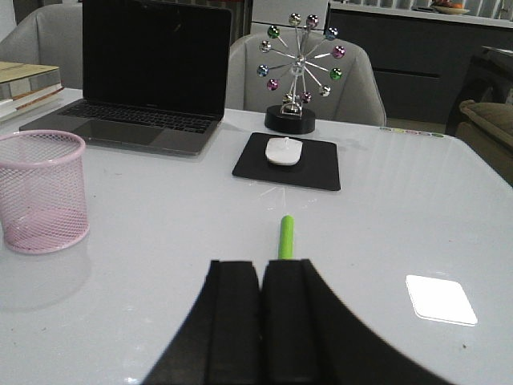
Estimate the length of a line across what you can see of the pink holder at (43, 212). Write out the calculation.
Real size ≈ 12.9 cm
Edges: (40, 131), (45, 252)
Size in the image = √((45 - 40)² + (252 - 131)²) = 121 px
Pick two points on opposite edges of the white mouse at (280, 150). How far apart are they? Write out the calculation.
Real size ≈ 5.6 cm
Edges: (266, 148), (300, 153)
Size in the image = √((300 - 266)² + (153 - 148)²) = 34 px
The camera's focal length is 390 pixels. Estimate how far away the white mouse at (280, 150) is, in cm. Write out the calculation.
Depth = focal length · real size / size in the image = 390 · 5.6 / 34 = 64.2 cm
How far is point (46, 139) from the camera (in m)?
0.42
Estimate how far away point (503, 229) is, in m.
0.52
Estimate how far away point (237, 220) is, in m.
0.48
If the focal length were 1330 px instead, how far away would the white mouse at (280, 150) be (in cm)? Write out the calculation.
Depth = focal length · real size / size in the image = 1330 · 5.6 / 34 = 219.1 cm
